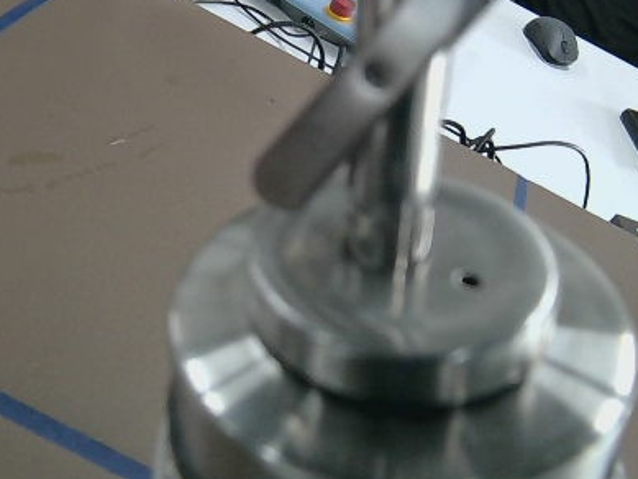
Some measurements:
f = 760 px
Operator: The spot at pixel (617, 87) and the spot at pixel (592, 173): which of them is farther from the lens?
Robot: The spot at pixel (617, 87).
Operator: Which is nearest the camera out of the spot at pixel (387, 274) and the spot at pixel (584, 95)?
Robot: The spot at pixel (387, 274).
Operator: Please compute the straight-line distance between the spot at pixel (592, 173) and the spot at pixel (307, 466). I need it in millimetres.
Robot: 888 mm.
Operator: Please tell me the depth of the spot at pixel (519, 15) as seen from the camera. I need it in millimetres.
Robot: 1210 mm.
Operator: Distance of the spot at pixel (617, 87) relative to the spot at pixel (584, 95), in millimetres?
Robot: 111 mm.
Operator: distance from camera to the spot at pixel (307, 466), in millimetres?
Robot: 115 mm.
